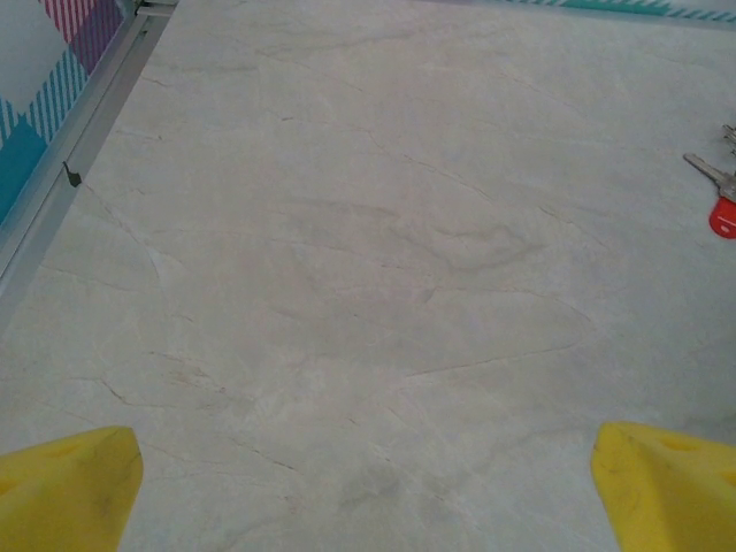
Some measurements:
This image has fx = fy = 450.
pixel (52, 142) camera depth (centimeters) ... 38.4
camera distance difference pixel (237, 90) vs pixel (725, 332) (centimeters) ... 9.2
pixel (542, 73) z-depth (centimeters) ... 36.4
